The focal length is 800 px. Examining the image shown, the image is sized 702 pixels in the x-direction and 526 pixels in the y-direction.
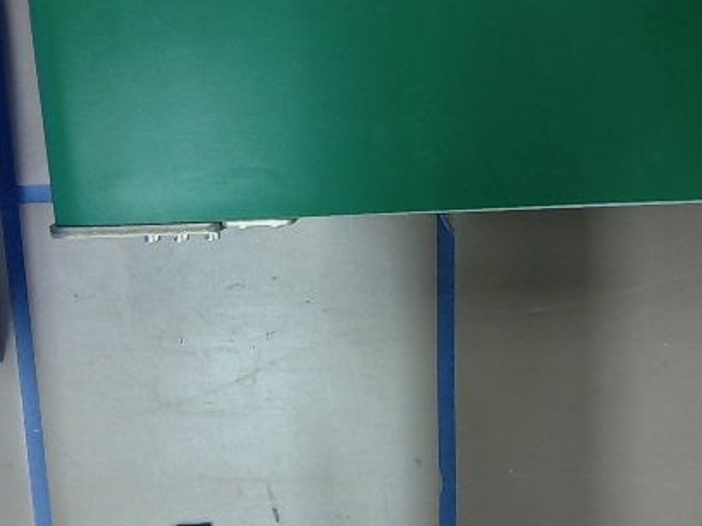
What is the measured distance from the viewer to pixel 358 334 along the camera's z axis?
0.457 meters

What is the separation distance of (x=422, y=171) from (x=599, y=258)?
13.6 cm

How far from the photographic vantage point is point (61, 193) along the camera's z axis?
0.378 metres

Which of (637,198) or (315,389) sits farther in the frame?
(315,389)

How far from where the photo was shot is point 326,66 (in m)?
0.361

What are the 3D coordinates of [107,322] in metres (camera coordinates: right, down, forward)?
(-0.138, 0.034, 0.464)

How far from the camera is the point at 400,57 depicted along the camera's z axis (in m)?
0.358

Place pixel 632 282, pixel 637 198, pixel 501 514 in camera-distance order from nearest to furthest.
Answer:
pixel 637 198 < pixel 632 282 < pixel 501 514

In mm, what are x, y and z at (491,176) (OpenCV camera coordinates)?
(65, -40, 364)

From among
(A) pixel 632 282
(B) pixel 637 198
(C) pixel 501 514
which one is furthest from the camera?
(C) pixel 501 514

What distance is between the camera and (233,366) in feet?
1.525

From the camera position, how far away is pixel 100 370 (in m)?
0.470

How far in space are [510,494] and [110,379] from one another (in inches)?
9.55

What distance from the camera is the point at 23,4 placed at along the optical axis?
43.0 cm

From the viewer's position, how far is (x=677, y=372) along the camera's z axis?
1.477ft

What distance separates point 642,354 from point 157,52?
30.6 cm

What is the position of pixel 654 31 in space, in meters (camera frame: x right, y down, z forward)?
(0.137, -0.104, 0.350)

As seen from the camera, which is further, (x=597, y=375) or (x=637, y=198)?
(x=597, y=375)

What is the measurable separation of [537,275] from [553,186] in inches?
3.61

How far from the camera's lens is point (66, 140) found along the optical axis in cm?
37.3

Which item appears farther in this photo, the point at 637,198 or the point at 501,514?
the point at 501,514

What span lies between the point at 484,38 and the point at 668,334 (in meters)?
0.208

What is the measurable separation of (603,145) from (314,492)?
263mm
